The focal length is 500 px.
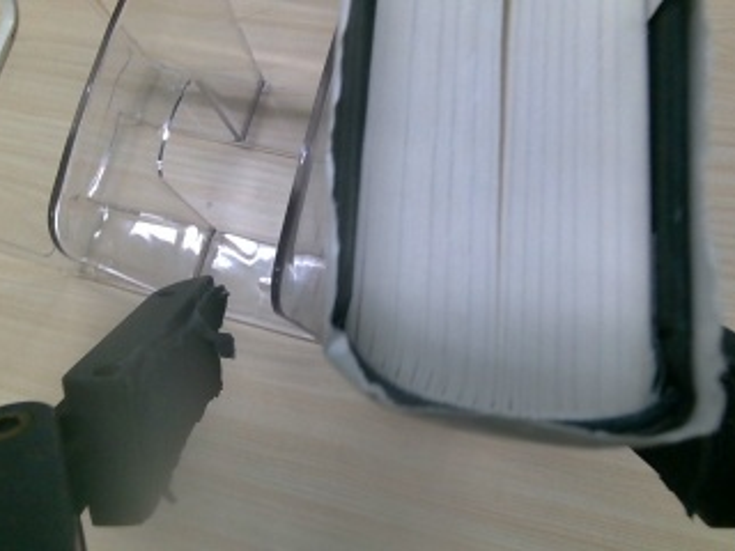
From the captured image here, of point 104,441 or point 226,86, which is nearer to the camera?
point 104,441

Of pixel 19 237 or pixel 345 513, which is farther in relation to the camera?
pixel 19 237

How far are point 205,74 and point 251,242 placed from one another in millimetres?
100

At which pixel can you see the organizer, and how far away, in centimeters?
(180, 173), 29.7 centimeters

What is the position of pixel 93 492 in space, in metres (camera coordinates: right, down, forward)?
(-0.036, 0.028, 0.064)

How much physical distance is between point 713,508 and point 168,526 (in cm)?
26.1

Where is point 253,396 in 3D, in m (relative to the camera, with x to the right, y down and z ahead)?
(-0.061, 0.065, 0.268)

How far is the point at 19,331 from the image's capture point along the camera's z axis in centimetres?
28.6

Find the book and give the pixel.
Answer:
(499, 207)

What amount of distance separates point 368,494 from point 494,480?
0.064 m

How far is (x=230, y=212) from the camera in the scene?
28.9 cm

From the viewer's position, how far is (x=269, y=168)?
0.959 feet

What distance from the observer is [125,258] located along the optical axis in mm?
289

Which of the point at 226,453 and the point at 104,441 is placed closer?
the point at 104,441

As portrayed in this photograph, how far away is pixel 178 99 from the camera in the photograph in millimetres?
299

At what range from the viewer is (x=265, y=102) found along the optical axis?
30.1 cm

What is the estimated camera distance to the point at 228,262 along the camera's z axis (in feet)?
0.928

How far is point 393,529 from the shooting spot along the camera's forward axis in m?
0.249

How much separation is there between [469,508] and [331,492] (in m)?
0.069
